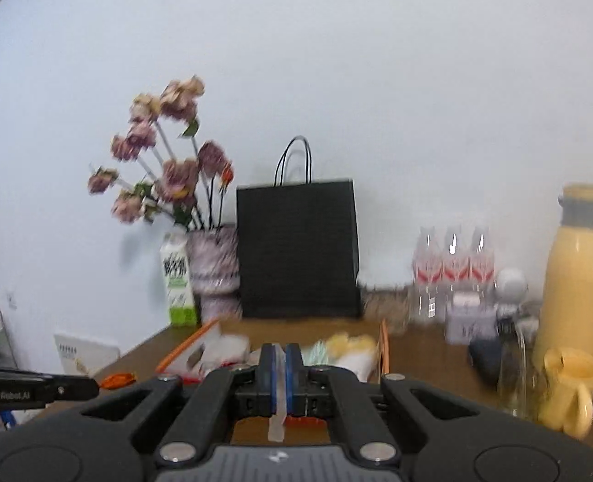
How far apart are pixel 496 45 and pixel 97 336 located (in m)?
1.529

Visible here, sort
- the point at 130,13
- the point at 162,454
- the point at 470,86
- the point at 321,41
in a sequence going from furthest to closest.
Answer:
the point at 130,13 > the point at 321,41 > the point at 470,86 > the point at 162,454

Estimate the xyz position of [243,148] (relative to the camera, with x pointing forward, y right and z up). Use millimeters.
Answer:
(810, -127, 228)

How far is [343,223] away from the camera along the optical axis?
0.660 meters

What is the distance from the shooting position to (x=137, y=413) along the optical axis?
62mm

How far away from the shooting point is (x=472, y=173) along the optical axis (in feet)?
2.226

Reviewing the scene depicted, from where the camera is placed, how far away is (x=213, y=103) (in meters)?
0.814

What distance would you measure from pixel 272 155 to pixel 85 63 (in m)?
0.808

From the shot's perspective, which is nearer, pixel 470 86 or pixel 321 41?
pixel 470 86

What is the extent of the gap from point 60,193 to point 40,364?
88.6 cm

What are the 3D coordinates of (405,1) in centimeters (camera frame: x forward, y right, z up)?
(64.8, 27.1, 58.9)

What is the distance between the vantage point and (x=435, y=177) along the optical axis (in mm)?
704

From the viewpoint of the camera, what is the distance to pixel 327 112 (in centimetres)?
74.6

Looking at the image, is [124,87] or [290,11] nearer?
[290,11]

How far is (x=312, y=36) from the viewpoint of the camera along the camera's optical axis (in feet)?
2.373

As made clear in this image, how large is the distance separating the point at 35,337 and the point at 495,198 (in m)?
1.834

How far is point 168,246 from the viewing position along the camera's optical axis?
805mm

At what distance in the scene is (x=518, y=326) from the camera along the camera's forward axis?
1.964ft

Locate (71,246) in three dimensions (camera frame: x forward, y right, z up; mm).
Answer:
(1037, -810, -4)

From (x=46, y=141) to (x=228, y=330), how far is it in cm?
105.7

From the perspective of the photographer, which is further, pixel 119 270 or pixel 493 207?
pixel 119 270

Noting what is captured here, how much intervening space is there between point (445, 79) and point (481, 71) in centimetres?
9.8

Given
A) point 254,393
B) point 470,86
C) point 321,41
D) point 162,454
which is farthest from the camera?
point 321,41
